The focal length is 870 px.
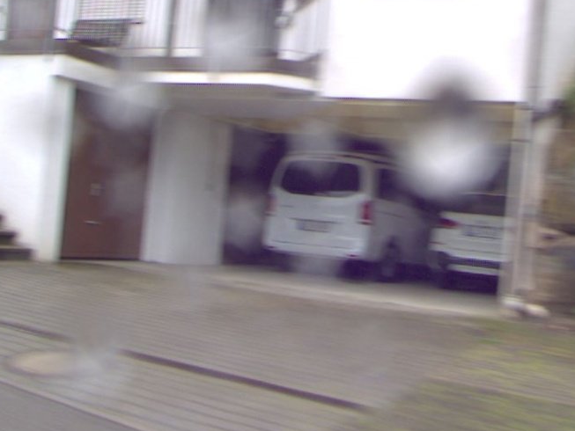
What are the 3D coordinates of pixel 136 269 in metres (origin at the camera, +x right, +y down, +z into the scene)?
(-2.02, 0.71, 11.89)

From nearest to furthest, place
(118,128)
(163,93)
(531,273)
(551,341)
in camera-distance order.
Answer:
(551,341) < (531,273) < (163,93) < (118,128)

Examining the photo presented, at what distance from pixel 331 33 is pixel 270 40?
1094 millimetres

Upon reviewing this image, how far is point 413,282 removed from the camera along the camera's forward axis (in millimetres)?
14949

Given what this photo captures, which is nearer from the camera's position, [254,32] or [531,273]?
[531,273]

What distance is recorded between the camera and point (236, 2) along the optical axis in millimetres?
10721

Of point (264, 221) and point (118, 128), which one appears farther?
point (264, 221)

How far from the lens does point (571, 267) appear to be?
8863mm

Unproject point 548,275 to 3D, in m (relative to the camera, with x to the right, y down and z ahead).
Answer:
(2.76, 0.62, 9.00)

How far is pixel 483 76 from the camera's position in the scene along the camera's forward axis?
9612 mm

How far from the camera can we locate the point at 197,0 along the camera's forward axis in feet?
44.6

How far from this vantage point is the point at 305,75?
1063cm

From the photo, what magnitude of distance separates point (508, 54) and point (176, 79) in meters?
4.22

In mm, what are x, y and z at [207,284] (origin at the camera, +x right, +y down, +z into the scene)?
(-955, 806, 10678)

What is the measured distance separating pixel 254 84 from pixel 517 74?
3156 millimetres

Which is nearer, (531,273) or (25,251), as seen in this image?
(531,273)

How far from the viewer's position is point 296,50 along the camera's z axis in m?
12.0

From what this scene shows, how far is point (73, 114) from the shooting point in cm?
1190

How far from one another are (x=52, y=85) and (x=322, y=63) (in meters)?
3.35

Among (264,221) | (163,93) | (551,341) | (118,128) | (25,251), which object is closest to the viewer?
(551,341)

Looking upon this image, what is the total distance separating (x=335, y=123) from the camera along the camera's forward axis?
43.5 ft

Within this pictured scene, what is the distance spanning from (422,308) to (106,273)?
12.7 ft

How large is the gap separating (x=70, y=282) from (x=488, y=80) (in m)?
5.10
